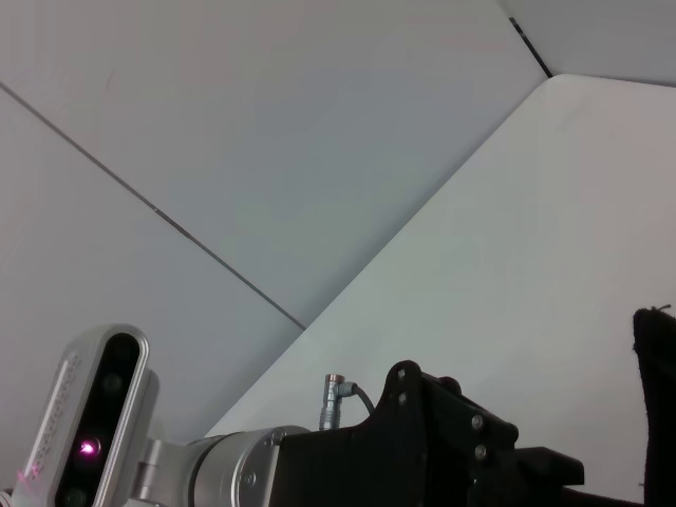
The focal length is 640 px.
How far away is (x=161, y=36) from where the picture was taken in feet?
1.94

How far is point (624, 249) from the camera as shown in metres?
0.49

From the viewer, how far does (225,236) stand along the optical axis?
2.225 feet

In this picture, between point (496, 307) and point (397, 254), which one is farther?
point (397, 254)

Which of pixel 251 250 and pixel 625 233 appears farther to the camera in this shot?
pixel 251 250

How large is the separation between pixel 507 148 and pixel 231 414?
0.42 meters

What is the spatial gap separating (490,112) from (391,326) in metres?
0.29

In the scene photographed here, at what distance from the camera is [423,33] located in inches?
26.72

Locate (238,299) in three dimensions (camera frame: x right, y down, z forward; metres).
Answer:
(-0.119, 0.049, 0.708)

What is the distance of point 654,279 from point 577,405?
10.7 centimetres

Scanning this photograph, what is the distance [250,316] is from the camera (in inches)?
28.35

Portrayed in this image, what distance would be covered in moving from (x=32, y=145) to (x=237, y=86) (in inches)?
7.66

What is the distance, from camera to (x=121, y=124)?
0.61 metres

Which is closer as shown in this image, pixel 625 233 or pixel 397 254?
pixel 625 233

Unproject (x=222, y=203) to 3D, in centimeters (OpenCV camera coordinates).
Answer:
(-12.8, -5.4, 66.5)

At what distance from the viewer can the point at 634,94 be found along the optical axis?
60.8cm

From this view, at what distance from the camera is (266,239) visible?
0.69 m
